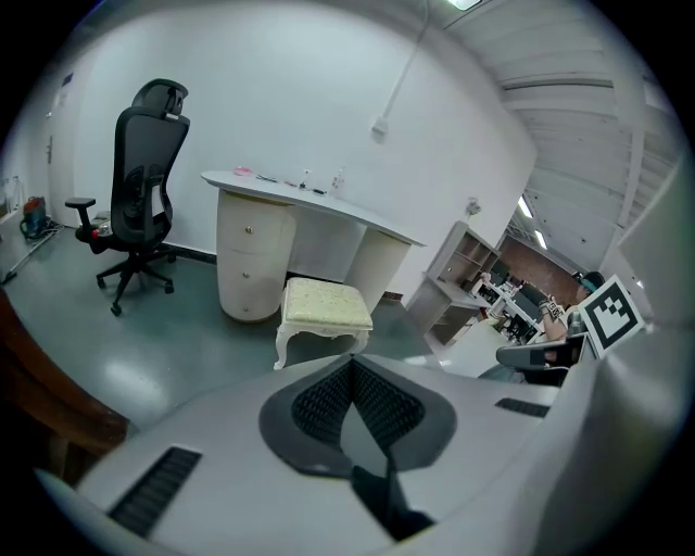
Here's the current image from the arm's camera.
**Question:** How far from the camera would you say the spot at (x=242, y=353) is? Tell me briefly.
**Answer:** The depth of the spot at (x=242, y=353) is 67.6 centimeters.

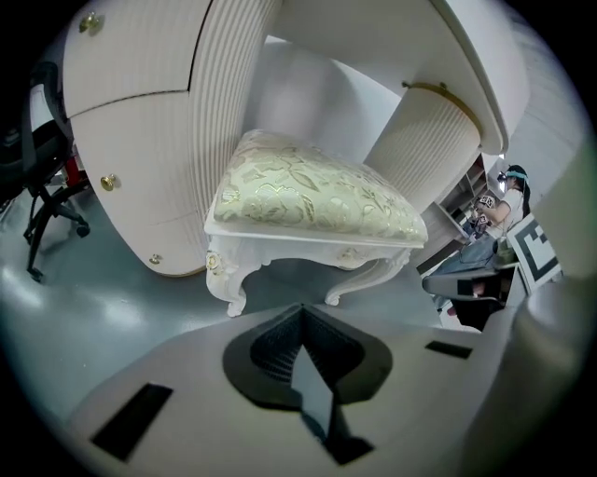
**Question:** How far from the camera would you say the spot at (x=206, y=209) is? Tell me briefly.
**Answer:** The depth of the spot at (x=206, y=209) is 26.3 centimeters.

